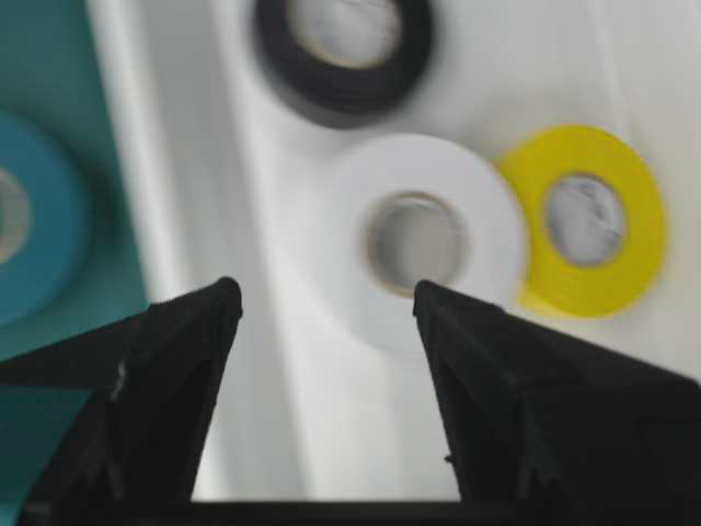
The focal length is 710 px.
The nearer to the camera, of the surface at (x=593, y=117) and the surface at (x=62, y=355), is the surface at (x=62, y=355).
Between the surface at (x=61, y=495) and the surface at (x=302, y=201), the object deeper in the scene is the surface at (x=302, y=201).
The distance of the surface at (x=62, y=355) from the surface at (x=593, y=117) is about 25.3 cm.
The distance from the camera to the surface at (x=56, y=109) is 24.5 cm.
